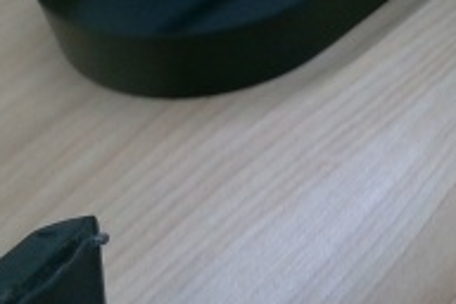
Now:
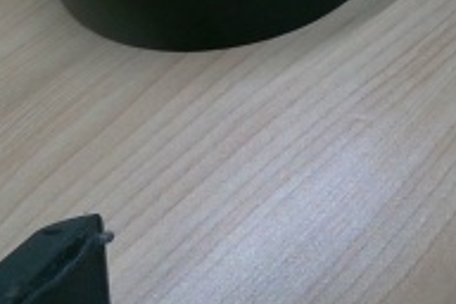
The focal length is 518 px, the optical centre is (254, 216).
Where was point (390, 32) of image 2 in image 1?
[358, 82]
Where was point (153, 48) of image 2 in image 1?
[145, 97]
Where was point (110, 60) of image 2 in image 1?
[106, 107]
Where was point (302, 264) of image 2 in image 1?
[272, 292]
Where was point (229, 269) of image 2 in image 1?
[207, 296]
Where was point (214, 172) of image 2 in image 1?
[197, 209]
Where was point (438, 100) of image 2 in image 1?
[398, 144]
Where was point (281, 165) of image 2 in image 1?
[256, 202]
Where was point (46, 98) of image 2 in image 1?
[48, 142]
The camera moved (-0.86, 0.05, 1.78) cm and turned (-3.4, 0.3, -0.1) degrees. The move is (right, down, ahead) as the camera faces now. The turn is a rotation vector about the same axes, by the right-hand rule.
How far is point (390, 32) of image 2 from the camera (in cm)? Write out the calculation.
In image 1: (358, 82)
Lens distortion: small
Without the rotation = (358, 82) rotated by (3.4, -0.3, 0.1) degrees = (357, 49)
Shift in x = 357 - 390 = -33 px
Pixels from centre = 357 - 254 = 103 px
Depth = (focal length * move right - pixels from centre * move ahead) / shift = (518 * (-0.86) - 103 * 1.78) / (-33) = (-445.48 - 183.34) / (-33) = -628.82 / (-33) = 19.1 cm
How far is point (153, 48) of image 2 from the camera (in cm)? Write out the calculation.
In image 1: (145, 97)
Lens distortion: small
Without the rotation = (145, 97) rotated by (3.4, -0.3, 0.1) degrees = (141, 64)
Shift in y = 64 - 48 = 16 px
Pixels from centre = 64 - 216 = -152 px
Depth = (focal length * move down - pixels from centre * move ahead) / shift = (518 * 0.05 - (-152) * 1.78) / 16 = (25.9 - (-270.56)) / 16 = 296.46 / 16 = 18.5 cm
